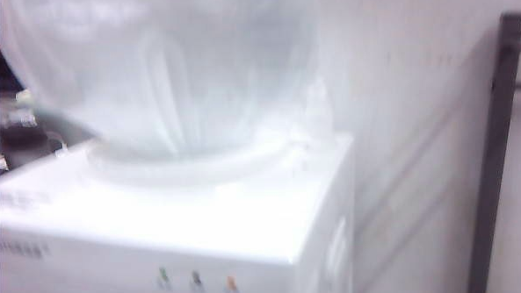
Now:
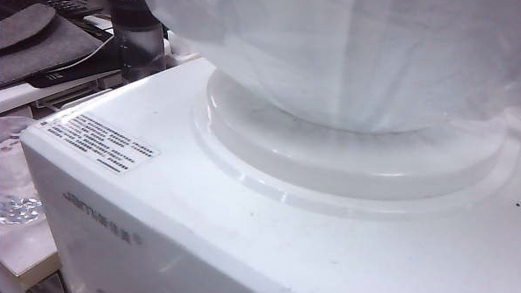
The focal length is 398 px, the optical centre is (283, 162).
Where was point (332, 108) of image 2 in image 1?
[163, 131]
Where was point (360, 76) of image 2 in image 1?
[167, 103]
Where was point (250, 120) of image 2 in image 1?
[119, 161]
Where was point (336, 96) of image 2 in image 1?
[160, 121]
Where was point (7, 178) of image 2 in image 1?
out of view
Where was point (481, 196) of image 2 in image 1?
[273, 171]
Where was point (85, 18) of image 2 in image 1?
out of view
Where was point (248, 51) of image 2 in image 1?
[99, 103]
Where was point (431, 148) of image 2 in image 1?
[238, 150]
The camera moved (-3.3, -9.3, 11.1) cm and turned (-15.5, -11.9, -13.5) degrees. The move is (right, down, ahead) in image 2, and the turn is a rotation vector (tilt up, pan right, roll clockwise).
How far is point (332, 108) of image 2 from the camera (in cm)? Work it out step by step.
Match in image 1: (163, 131)
Lens distortion: small
Without the rotation = (163, 131) rotated by (15.5, 11.9, 13.5) degrees = (267, 3)
Parallax in y = 3 - 108 = -105 px
Pixels from centre = 3 - 162 = -159 px
Depth = (focal length * move down - pixels from centre * move ahead) / parallax = (398 * (-9.3) - (-159) * 11.1) / (-105) = (-3701.4 - (-1764.9)) / (-105) = -1936.5 / (-105) = 18.4 cm
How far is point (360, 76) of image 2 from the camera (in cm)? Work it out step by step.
Match in image 1: (167, 103)
Lens distortion: small
Without the rotation = (167, 103) rotated by (15.5, 11.9, 13.5) degrees = (277, -28)
Parallax in y = -28 - 76 = -104 px
Pixels from centre = -28 - 162 = -190 px
Depth = (focal length * move down - pixels from centre * move ahead) / parallax = (398 * (-9.3) - (-190) * 11.1) / (-104) = (-3701.4 - (-2109)) / (-104) = -1592.4 / (-104) = 15.3 cm
